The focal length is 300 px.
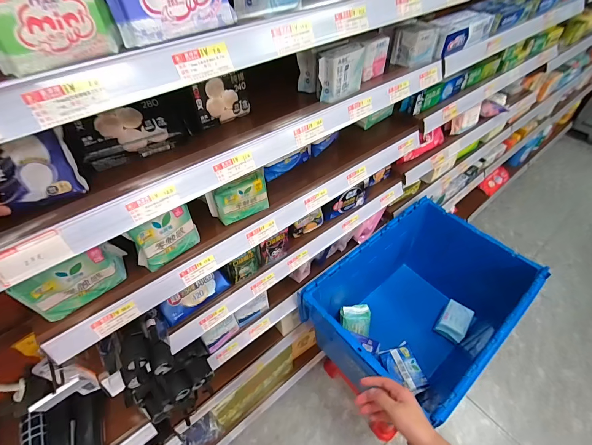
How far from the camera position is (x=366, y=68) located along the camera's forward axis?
1.931 feet

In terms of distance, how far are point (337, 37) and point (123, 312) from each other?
0.529m

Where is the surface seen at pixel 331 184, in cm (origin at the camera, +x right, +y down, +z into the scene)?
(7.8, -8.5, 66.8)

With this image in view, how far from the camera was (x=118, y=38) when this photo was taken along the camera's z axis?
301 millimetres

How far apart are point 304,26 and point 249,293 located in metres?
0.537

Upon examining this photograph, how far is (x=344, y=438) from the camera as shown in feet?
4.222

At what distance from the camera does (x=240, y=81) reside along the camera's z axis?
0.467 metres

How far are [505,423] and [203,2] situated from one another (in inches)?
70.10

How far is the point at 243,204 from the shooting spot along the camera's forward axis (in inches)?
22.35

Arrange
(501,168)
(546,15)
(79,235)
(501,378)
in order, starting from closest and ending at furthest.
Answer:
(79,235), (546,15), (501,378), (501,168)

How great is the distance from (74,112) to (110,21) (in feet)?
0.311

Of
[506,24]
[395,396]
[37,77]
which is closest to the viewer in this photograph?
[37,77]

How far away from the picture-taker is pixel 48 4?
0.239 m

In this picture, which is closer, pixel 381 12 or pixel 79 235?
pixel 79 235

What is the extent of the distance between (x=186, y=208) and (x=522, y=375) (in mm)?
1732

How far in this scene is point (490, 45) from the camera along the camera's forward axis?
0.801 meters

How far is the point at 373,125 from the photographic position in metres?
0.817

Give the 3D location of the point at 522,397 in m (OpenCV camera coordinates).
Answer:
(1.026, 0.792, 1.370)

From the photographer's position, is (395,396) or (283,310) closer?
(395,396)

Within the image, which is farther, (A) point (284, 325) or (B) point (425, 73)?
(A) point (284, 325)

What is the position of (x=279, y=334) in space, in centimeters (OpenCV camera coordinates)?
(-5.9, 38.8, 105.1)

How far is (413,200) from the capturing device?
3.828 feet

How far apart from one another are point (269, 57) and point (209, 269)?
14.33 inches
